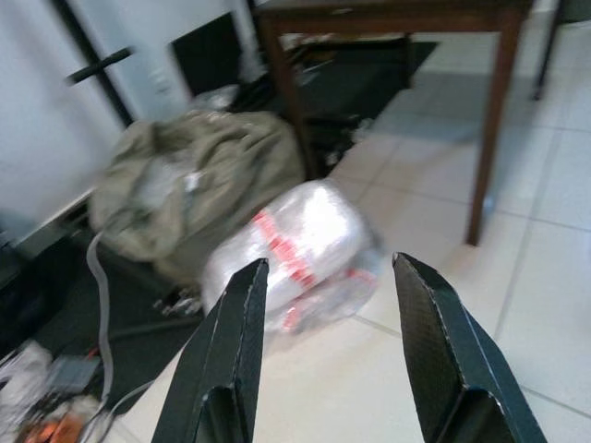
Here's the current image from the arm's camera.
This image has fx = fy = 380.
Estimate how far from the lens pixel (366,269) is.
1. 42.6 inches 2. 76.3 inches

1

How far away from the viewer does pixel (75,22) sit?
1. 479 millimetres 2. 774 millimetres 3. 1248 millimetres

3

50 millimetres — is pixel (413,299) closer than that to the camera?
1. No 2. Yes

1

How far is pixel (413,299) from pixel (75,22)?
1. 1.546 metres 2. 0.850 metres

1

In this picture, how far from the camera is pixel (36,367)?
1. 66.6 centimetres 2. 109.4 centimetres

2

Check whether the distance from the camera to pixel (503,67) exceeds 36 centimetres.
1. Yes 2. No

1

